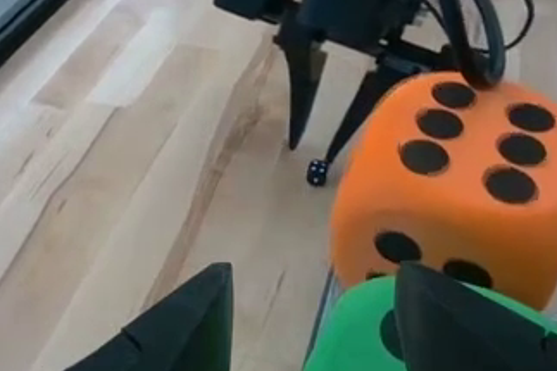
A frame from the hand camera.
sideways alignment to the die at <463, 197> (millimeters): right: 52
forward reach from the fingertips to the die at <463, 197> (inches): 2.7
